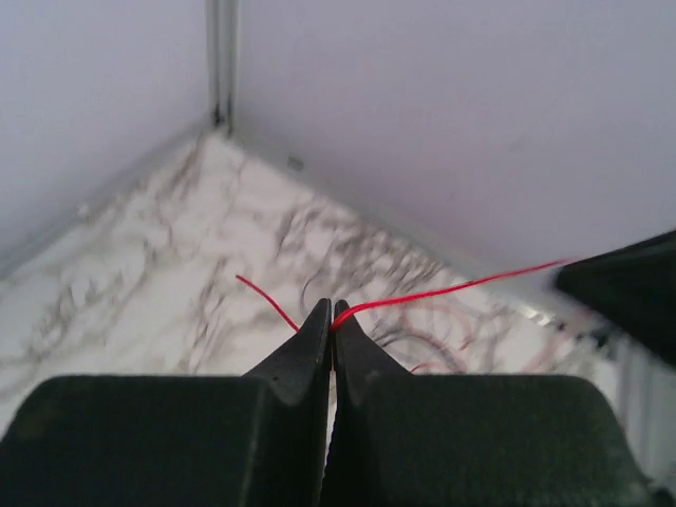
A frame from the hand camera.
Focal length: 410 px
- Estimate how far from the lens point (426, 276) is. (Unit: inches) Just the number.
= 23.1
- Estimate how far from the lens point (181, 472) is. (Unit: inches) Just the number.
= 1.2
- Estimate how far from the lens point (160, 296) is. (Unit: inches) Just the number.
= 19.3
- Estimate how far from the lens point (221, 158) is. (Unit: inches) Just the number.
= 25.1
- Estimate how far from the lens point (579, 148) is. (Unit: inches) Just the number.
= 19.1
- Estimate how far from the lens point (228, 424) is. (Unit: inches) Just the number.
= 1.2
